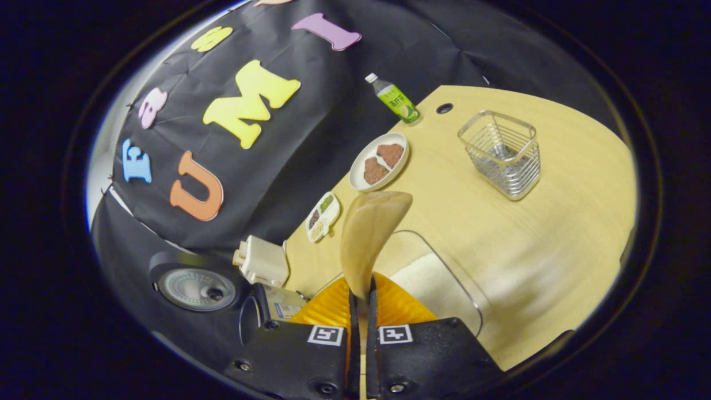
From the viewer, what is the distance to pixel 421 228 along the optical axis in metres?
0.32

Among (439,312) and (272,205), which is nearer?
(439,312)

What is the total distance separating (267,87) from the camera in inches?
20.78

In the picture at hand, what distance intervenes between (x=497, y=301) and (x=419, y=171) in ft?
1.12

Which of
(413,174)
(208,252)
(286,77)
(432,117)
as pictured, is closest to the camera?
(413,174)

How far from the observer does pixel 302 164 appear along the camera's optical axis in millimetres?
718

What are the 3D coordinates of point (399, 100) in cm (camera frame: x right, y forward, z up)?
(11.7, 42.6, 30.9)

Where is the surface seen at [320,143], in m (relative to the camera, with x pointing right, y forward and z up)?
(-0.138, 0.695, 0.257)

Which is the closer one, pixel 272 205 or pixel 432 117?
pixel 432 117

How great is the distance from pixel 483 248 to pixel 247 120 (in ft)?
2.75

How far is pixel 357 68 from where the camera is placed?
55.8 cm

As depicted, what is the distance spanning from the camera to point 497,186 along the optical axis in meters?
0.23

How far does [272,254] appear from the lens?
567 mm

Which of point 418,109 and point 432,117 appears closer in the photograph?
point 432,117

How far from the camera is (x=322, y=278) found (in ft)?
1.48

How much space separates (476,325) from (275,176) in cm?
80.0

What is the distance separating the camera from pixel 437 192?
338 millimetres

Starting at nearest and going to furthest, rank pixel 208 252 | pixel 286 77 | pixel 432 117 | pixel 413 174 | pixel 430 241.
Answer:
pixel 430 241 → pixel 413 174 → pixel 432 117 → pixel 286 77 → pixel 208 252

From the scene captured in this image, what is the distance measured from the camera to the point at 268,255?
0.54m

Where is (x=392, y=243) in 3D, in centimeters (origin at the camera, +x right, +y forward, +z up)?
(7.5, 35.5, -9.8)

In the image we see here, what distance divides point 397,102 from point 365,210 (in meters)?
0.47

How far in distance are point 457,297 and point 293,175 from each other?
0.72m

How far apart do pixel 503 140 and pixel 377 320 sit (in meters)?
0.34
